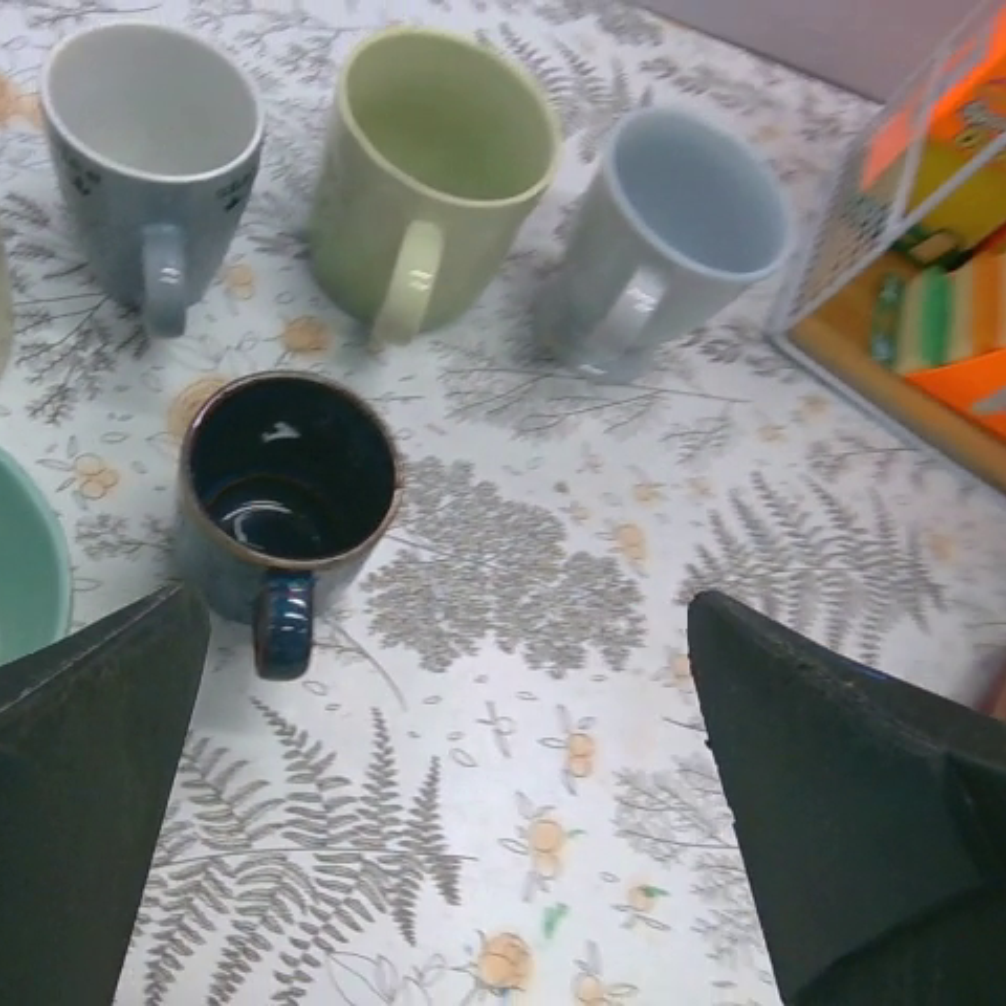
The longest side of the white mug seen at (682, 219) is approximately 12 centimetres.
Between the blue mug seen at (290, 491) and the handle seen at (397, 323), the distance is 7 centimetres.
In reality, the white mug seen at (682, 219) is 7 centimetres wide.
Depth-wise, of the handle seen at (397, 323) and the white mug seen at (682, 219), the nearer is the handle.
The estimated depth of the blue mug seen at (290, 491) from the camera is 30 centimetres.
